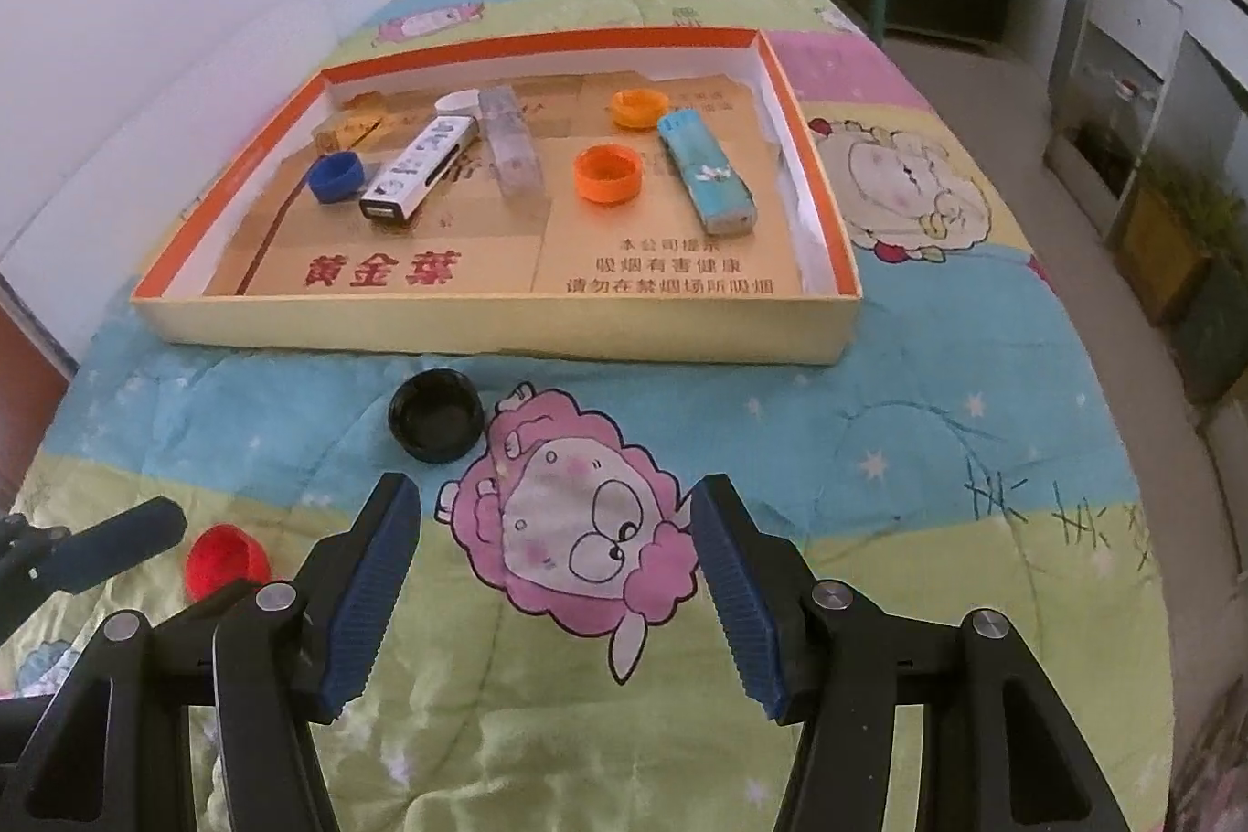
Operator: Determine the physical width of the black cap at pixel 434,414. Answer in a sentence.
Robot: It's about 0.030 metres across.
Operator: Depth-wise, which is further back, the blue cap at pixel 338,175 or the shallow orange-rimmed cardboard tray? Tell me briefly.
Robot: Looks like the blue cap.
